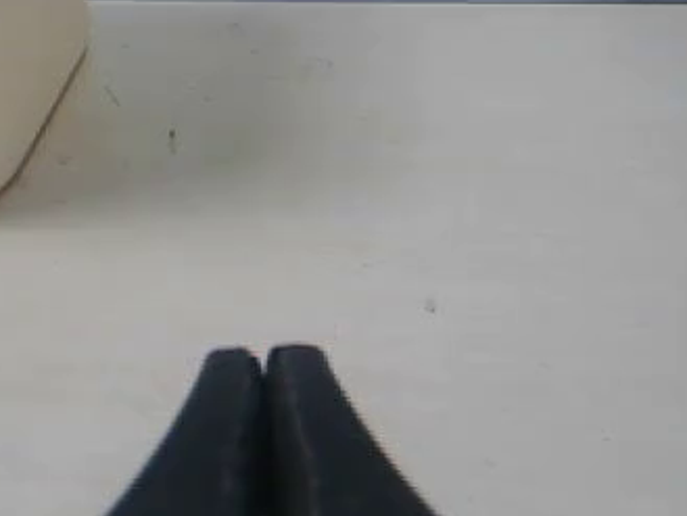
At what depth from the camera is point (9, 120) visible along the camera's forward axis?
476 millimetres

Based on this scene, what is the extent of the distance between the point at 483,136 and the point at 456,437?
8.46 inches

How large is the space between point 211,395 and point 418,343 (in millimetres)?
318

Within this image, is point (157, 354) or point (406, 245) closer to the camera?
point (157, 354)

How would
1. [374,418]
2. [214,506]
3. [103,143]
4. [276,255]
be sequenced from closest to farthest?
1. [214,506]
2. [374,418]
3. [276,255]
4. [103,143]

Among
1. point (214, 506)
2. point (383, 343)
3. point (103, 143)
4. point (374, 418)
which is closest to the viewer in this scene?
point (214, 506)

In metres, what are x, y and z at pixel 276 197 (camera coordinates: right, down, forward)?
(-0.032, -0.029, 0.497)

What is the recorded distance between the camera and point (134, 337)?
413 millimetres

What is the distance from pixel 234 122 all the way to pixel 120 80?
0.281ft

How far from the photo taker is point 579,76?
607 mm

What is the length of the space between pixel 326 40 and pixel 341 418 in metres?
0.558

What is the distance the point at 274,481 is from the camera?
0.098m

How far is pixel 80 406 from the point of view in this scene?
15.06 inches

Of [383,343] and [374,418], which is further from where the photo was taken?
[383,343]

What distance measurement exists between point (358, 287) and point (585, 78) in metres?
0.240

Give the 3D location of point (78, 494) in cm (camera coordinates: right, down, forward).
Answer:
(-8.9, 7.9, 35.2)

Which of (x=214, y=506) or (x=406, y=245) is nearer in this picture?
(x=214, y=506)

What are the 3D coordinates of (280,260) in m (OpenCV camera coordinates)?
(-0.028, 0.001, 0.458)

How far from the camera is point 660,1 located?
0.812m

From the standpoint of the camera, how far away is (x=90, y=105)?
56.4cm

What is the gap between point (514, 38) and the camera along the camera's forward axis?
2.120 feet

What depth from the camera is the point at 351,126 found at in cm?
55.3

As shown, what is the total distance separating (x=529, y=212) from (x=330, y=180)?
3.78 inches
